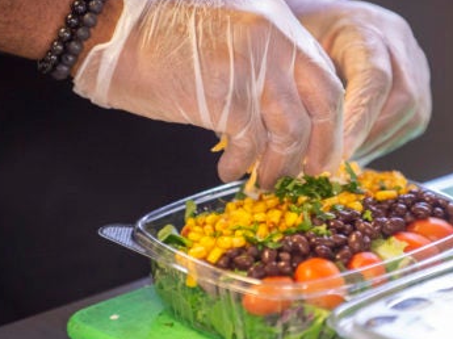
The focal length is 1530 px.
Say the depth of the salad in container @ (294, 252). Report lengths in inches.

29.3 inches.

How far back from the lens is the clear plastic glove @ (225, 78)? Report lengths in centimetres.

77.1 centimetres.

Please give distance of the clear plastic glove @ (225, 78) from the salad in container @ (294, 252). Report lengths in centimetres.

Approximately 9.7 centimetres.

